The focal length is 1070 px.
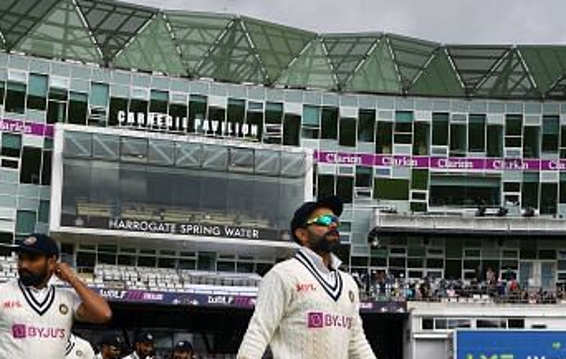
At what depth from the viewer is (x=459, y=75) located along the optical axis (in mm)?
71459

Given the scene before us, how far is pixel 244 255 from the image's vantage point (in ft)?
211

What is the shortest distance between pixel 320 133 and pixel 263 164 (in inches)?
307

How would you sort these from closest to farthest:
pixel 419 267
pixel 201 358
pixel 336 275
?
pixel 336 275 → pixel 201 358 → pixel 419 267

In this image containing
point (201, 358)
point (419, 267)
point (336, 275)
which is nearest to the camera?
point (336, 275)

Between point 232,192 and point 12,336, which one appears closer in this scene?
point 12,336

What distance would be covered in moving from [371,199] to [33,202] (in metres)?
21.6

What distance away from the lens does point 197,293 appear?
57.1m

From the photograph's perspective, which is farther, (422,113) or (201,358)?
(422,113)

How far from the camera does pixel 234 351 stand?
60826 millimetres

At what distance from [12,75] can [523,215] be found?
33.2m

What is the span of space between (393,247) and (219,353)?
14572 millimetres

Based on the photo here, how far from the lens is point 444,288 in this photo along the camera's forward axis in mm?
62621

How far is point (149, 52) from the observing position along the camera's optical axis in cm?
6844

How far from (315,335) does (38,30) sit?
61604mm

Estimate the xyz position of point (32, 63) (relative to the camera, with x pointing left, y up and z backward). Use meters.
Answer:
(15.22, 6.99, -65.64)

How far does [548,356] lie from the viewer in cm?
5281

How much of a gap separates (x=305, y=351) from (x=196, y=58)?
62.8 m

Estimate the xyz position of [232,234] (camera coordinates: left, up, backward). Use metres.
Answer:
(2.92, -3.17, -61.73)

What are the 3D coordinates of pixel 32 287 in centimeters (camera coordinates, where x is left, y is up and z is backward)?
(195, -84, -830)

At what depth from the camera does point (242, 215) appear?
6262cm

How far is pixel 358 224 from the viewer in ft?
228
